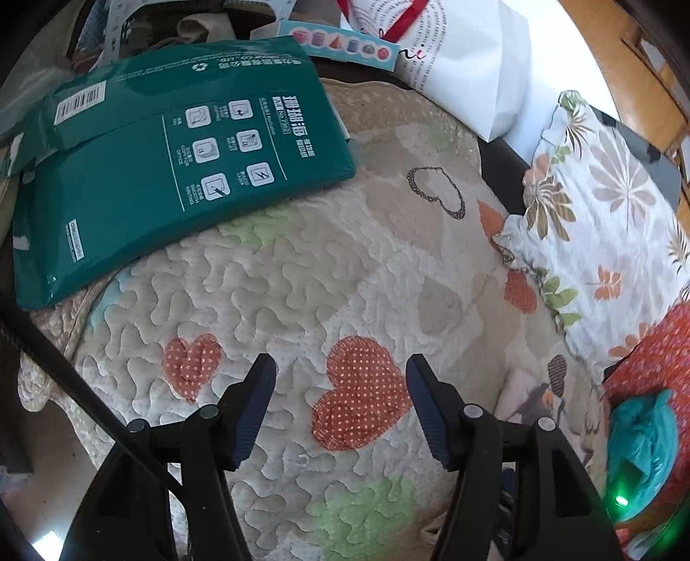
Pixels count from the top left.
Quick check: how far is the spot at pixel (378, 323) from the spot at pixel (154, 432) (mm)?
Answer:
About 187 millimeters.
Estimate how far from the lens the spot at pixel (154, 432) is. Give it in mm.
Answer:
About 62 millimeters.
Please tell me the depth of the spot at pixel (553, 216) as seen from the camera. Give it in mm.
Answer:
About 322 millimeters.
